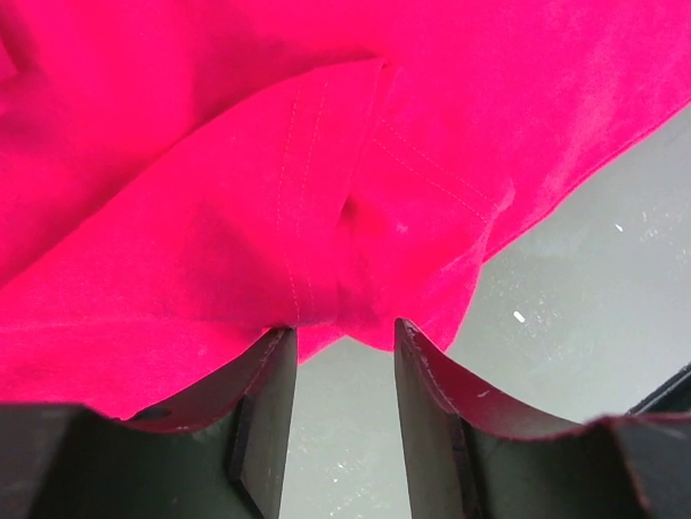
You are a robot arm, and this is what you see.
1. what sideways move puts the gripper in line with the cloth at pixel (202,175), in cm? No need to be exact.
Best guess: 4 centimeters to the left.
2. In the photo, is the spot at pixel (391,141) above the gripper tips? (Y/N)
Y.
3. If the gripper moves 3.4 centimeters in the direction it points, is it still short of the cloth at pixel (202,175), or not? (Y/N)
N
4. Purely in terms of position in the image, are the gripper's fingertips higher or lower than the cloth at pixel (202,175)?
The gripper's fingertips are lower in the image.
